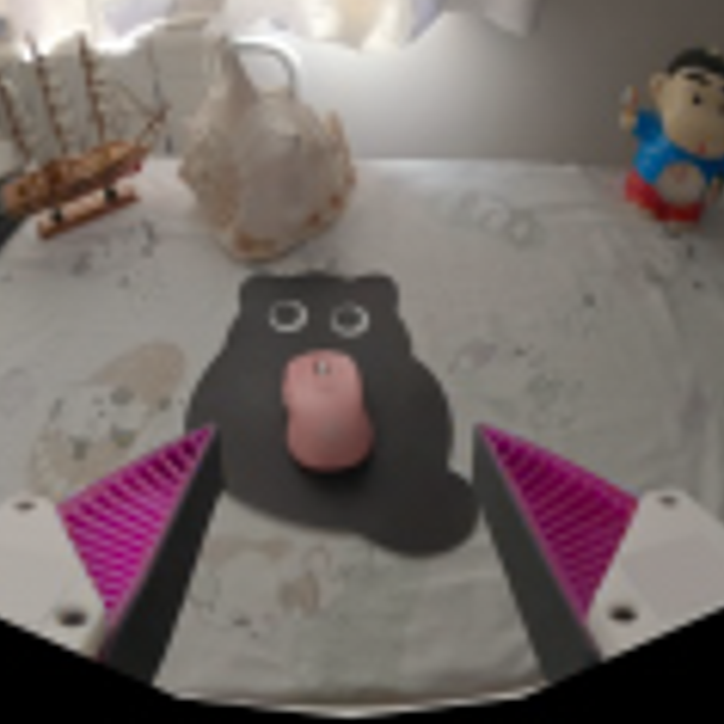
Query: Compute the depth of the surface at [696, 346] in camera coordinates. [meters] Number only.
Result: 0.496
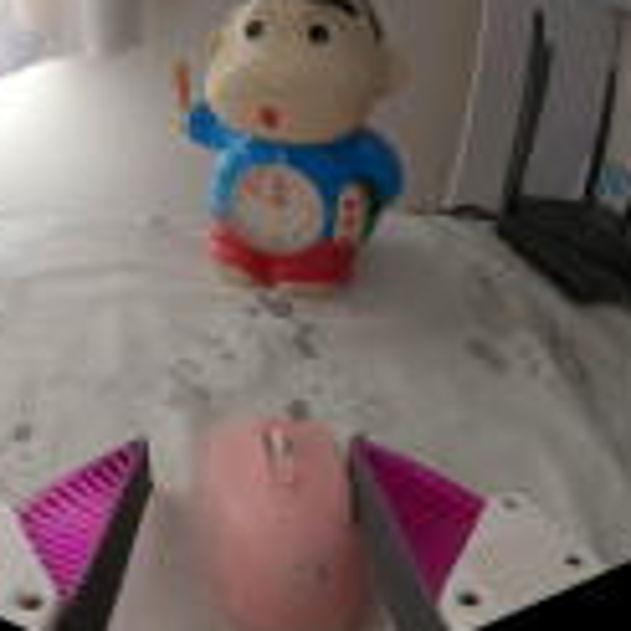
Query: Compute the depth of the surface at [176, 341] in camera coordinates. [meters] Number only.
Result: 0.269
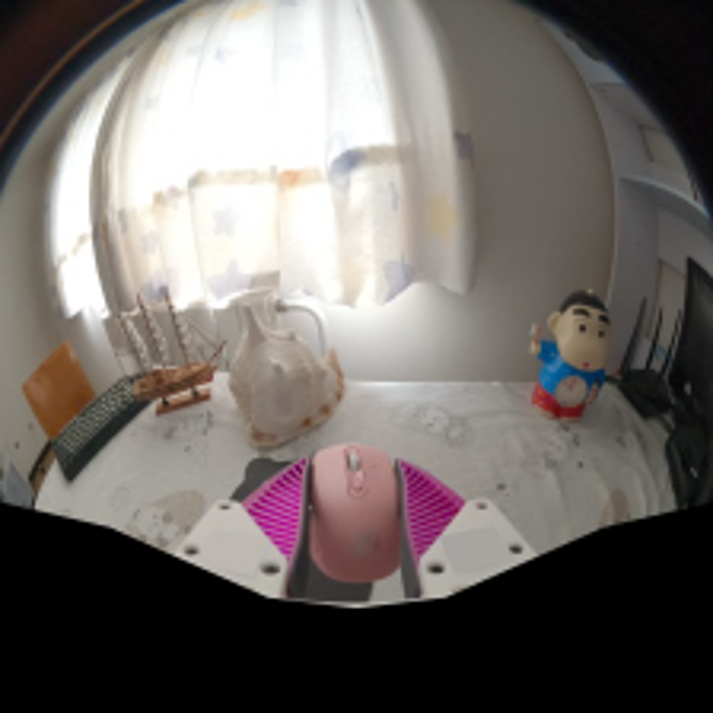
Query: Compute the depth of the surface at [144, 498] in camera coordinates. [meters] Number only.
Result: 0.283
